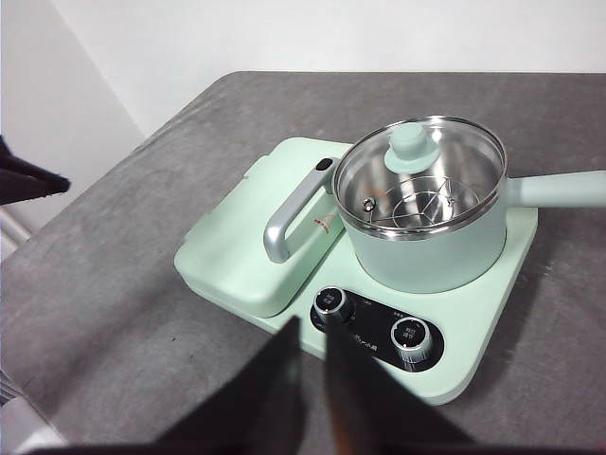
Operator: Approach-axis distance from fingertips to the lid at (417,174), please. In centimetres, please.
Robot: 26.9
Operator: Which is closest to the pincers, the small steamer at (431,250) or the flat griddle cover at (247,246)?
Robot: small steamer
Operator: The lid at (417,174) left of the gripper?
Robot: No
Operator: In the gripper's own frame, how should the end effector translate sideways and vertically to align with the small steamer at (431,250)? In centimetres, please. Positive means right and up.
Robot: 10.0, -7.6
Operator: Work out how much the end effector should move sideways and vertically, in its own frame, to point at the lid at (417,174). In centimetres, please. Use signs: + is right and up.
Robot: 9.5, -2.4
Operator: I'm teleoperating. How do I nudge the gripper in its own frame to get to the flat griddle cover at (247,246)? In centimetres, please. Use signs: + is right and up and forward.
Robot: -7.1, -12.3, 33.3
